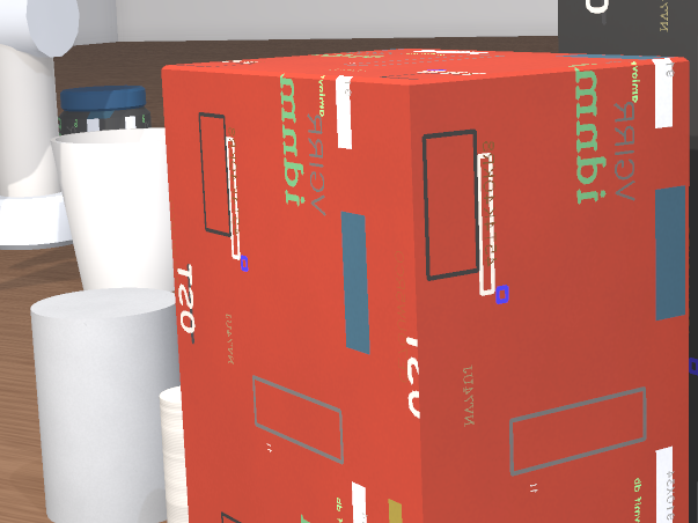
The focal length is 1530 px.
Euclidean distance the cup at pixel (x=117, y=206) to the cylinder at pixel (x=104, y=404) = 377 millimeters
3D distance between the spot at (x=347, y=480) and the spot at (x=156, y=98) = 2118 millimeters
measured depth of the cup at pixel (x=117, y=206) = 862 millimeters
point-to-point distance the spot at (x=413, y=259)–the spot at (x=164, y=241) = 623 millimeters
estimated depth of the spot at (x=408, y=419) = 274 millimeters
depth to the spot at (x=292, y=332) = 305 millimeters
